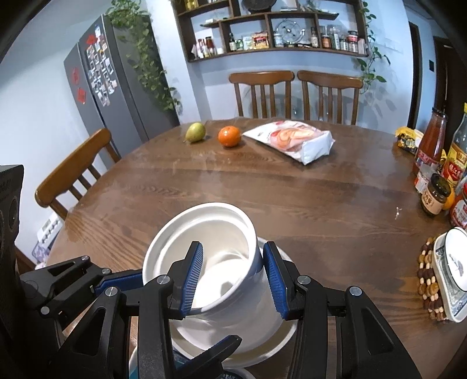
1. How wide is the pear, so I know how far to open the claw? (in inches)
approx. 2.5 inches
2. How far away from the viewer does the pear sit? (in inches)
approx. 19.5 inches
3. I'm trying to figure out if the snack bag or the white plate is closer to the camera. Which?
the white plate
